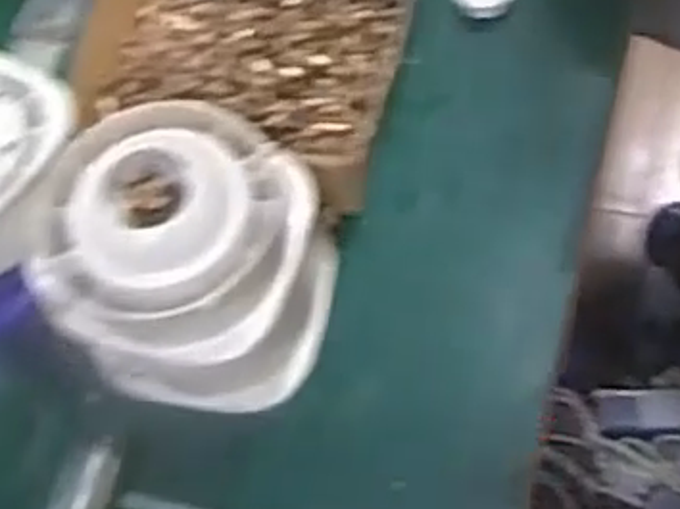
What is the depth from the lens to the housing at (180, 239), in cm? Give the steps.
Edges: (22, 263), (338, 263)
Actual size across the view ≈ 18.2 cm
Size in pixels = 338 - 22 = 316 px
Focal length ≈ 1190 px
Distance = focal length * actual size / size in pixels = 1190 * 18.2 / 316 = 68.5 cm
